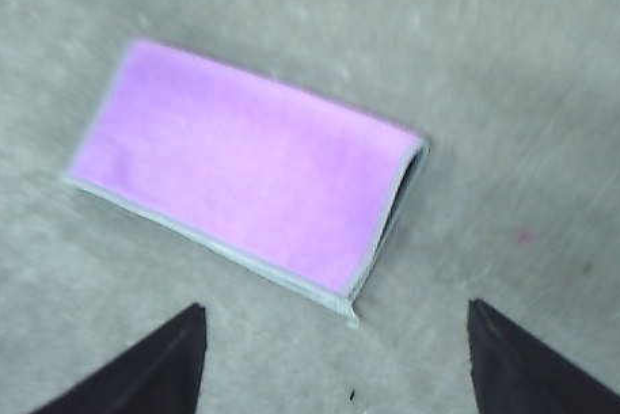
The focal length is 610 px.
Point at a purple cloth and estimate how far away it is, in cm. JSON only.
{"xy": [278, 177], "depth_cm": 39.9}
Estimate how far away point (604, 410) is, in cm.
8.3
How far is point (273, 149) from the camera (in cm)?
40.4
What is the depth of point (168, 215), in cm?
40.6
